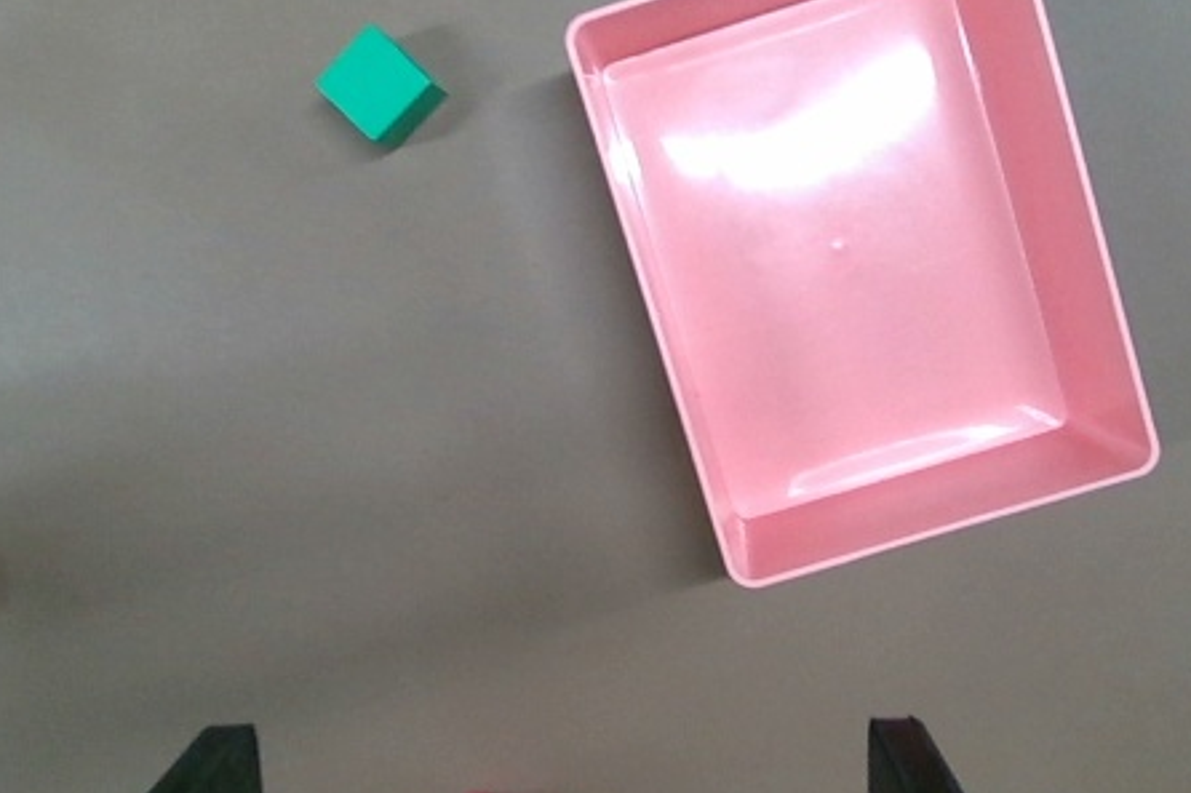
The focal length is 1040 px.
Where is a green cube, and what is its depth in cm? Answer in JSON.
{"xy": [388, 94], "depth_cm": 59.7}
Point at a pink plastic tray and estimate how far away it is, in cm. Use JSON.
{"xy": [837, 142], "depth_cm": 63.5}
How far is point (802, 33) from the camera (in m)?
0.629
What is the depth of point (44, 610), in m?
0.692
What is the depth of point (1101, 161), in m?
0.633
